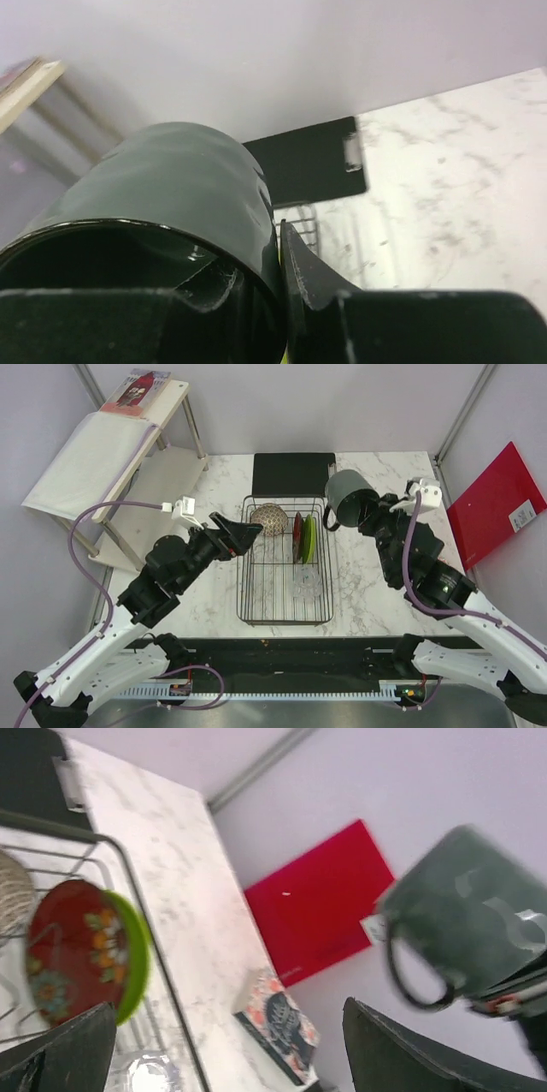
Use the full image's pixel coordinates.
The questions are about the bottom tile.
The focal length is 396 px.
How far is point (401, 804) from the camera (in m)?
0.74
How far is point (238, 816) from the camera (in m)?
0.94
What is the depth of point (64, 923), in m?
0.40
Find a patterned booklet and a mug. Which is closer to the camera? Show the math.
Patterned booklet: pixel (283, 1022), depth ≈ 74.5 cm
Mug: pixel (469, 921), depth ≈ 24.1 cm
Compare the depths: 24.1 < 74.5
Closer: mug
